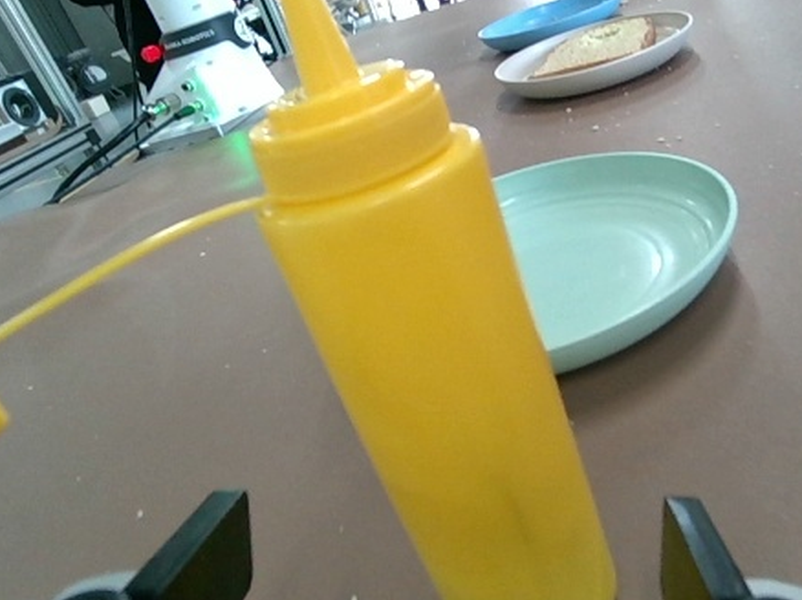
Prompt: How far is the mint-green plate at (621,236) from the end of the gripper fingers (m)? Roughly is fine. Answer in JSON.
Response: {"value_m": 0.23}

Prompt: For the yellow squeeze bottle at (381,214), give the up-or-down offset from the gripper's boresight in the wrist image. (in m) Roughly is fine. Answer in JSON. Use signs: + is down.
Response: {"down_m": -0.07}

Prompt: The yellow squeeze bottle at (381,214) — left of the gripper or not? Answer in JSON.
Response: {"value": true}

